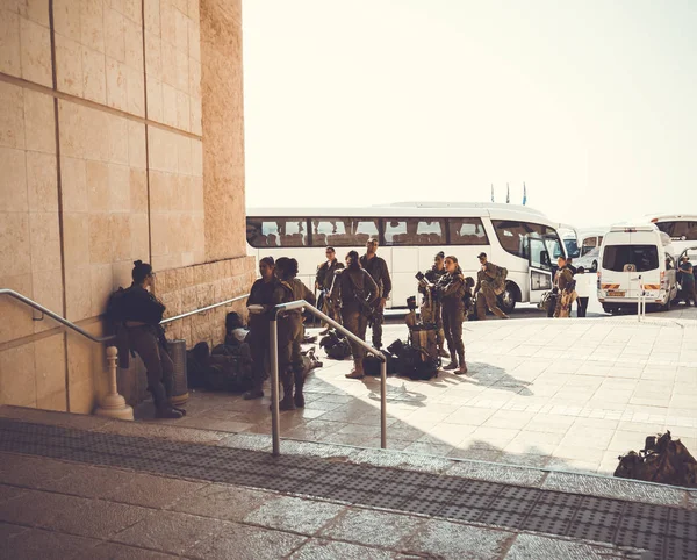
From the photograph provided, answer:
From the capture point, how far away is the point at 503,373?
36.4 ft

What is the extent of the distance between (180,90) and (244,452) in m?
7.11

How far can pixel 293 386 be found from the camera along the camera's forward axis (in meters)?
9.86

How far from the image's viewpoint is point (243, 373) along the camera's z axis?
9969 millimetres

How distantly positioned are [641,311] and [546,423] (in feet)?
46.3

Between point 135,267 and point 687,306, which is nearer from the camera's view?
point 135,267

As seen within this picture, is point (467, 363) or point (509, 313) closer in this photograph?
point (467, 363)

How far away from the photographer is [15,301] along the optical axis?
6844 millimetres

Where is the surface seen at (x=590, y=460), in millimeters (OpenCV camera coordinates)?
(2265, 1689, 6938)

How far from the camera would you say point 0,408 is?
20.8 feet

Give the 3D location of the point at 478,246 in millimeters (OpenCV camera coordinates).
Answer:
(3922, -1003, 22469)

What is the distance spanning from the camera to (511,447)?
24.1ft

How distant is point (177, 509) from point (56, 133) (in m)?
4.96

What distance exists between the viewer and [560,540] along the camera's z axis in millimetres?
3512

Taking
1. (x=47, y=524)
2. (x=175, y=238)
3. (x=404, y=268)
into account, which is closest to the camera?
(x=47, y=524)

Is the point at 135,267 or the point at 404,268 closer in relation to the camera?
the point at 135,267

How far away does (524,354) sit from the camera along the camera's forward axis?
1265 centimetres

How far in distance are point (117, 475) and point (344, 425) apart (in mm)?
3931

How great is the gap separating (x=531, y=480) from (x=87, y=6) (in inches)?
269

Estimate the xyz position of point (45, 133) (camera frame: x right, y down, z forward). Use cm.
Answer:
(-302, -147, 741)

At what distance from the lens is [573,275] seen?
1814 centimetres

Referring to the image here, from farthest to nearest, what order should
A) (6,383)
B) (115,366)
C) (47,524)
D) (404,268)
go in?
(404,268) > (115,366) > (6,383) > (47,524)

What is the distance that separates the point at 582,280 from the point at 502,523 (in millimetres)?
17427
